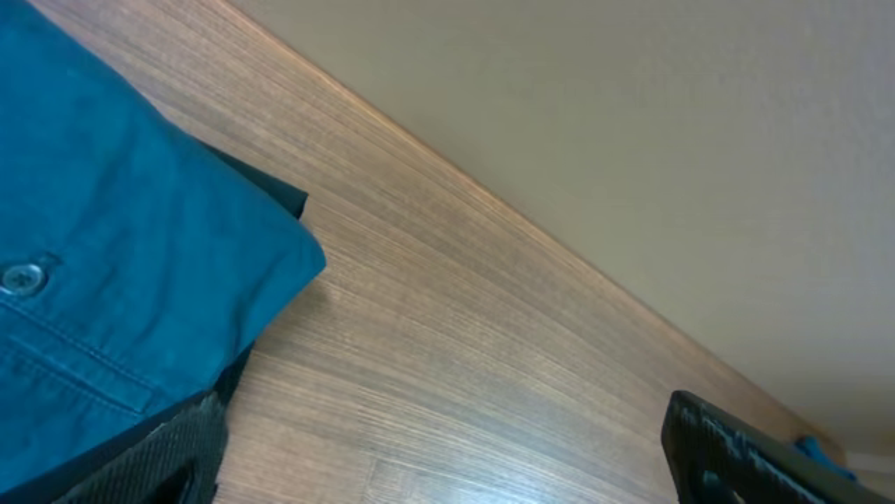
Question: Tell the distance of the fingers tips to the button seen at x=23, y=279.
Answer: 200 mm away.

